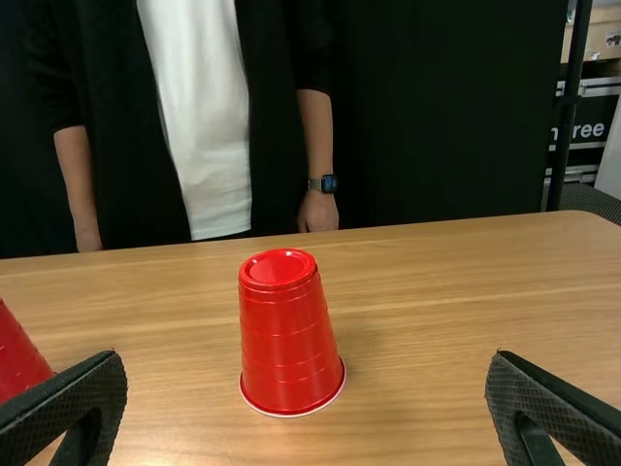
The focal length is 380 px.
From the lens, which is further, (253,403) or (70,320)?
(70,320)

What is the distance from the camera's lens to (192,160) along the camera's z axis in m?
0.65

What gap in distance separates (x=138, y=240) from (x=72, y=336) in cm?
28.8

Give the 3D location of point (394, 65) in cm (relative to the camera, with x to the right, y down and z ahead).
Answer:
(19.2, -36.0, 79.7)

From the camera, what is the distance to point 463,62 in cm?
80.6

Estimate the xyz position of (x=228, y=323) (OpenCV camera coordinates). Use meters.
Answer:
(-0.087, 0.102, 0.432)

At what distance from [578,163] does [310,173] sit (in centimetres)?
162.8

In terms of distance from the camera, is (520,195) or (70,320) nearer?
(70,320)

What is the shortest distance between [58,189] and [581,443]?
35.53 inches

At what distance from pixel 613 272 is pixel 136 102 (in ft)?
2.35

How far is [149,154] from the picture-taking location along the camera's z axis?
0.64m

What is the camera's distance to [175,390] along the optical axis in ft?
1.13

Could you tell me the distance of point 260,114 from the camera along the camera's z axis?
2.080 ft

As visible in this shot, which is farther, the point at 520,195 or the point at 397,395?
the point at 520,195

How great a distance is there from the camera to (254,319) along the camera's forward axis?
0.957 ft

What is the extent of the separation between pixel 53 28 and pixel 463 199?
0.92 metres

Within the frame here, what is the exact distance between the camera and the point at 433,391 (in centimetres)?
31.6

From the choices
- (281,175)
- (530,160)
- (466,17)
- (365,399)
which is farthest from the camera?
(530,160)

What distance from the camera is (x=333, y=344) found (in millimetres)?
323

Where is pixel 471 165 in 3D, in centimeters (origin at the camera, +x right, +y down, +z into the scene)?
(40.1, -16.7, 90.3)

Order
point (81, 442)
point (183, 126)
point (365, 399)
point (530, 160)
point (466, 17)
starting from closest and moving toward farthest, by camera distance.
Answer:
point (81, 442) → point (365, 399) → point (183, 126) → point (466, 17) → point (530, 160)

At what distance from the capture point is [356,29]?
76.6cm

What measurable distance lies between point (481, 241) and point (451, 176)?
0.39m
